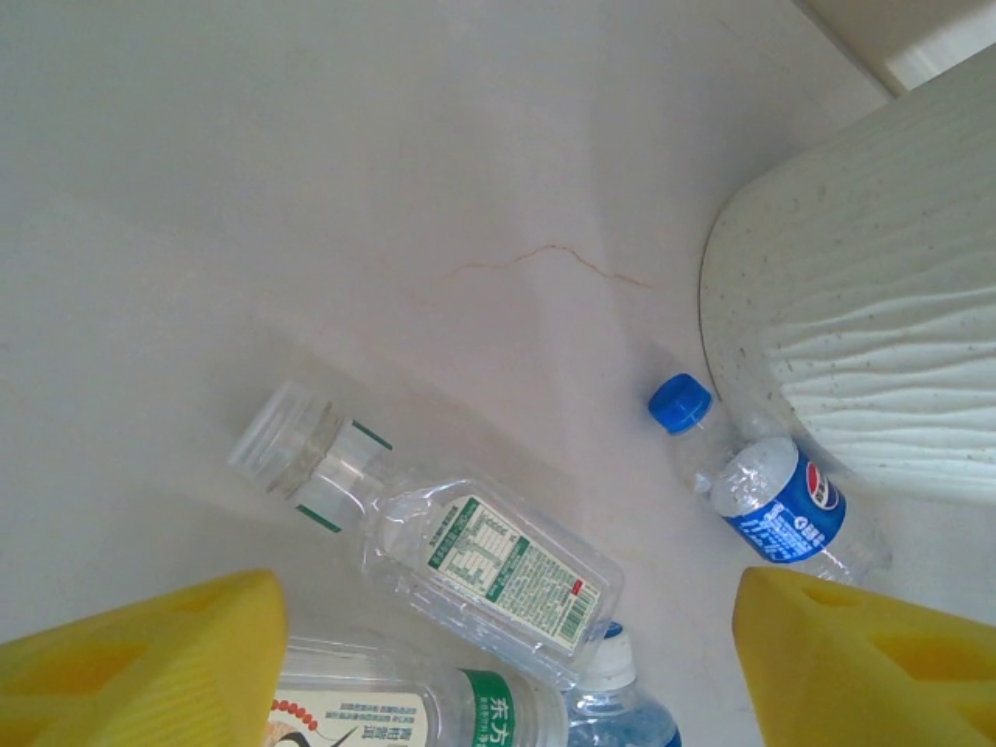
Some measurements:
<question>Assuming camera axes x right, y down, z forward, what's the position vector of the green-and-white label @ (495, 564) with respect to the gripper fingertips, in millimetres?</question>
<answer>-3, 36, 131</answer>
